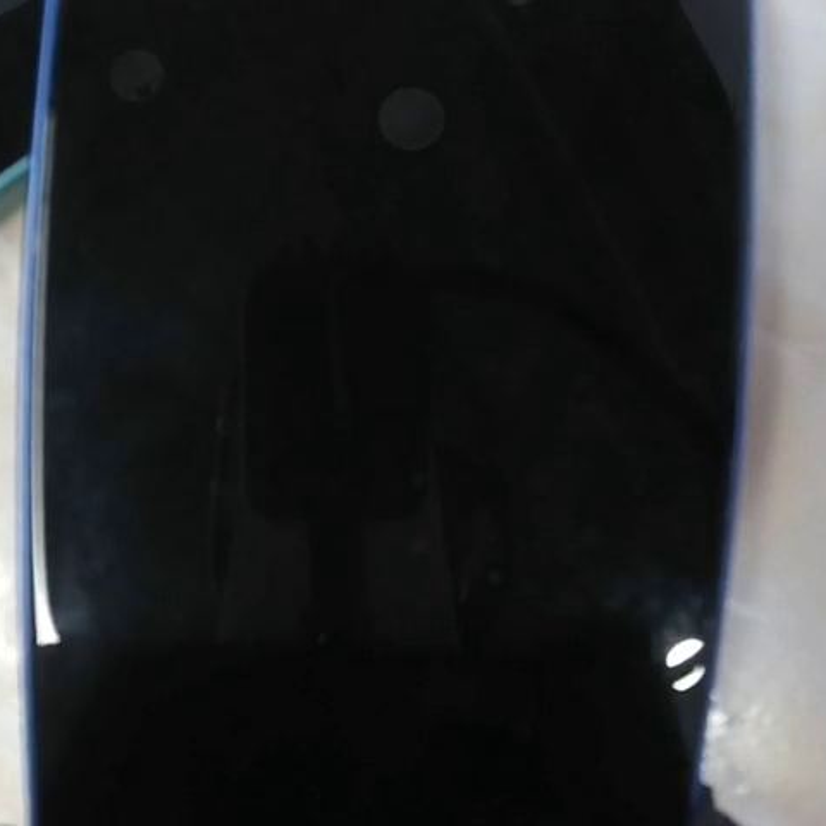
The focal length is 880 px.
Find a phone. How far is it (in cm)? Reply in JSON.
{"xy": [384, 331], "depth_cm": 8.2}
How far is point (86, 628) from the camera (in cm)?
8.3
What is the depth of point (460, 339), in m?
0.08
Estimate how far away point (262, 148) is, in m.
0.08
